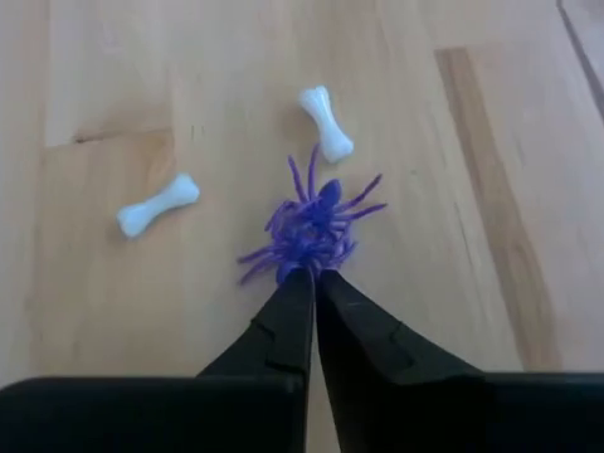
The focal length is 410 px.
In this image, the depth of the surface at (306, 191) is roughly twelve centimetres.
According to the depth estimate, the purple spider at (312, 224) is twelve centimetres from the camera.
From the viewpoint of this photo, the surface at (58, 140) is thirteen centimetres away.
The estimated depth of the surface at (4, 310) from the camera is eleven centimetres.
